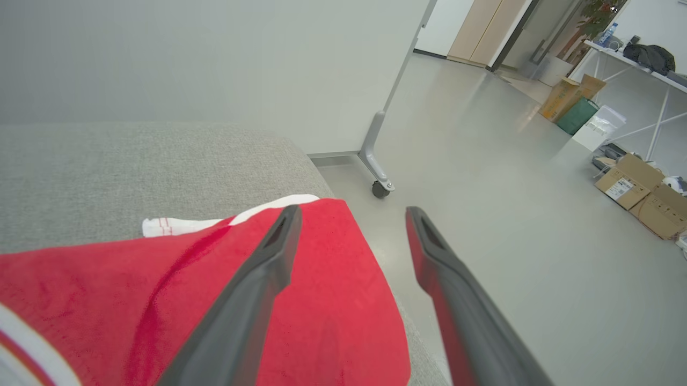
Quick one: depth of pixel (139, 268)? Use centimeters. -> 13.6 centimeters
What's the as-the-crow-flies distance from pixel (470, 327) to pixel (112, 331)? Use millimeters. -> 153 millimeters
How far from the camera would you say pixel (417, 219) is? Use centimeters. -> 9.8 centimeters
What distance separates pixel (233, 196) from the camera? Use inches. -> 10.8 inches
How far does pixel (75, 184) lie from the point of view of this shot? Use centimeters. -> 22.6 centimeters
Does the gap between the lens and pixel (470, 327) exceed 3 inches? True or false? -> false
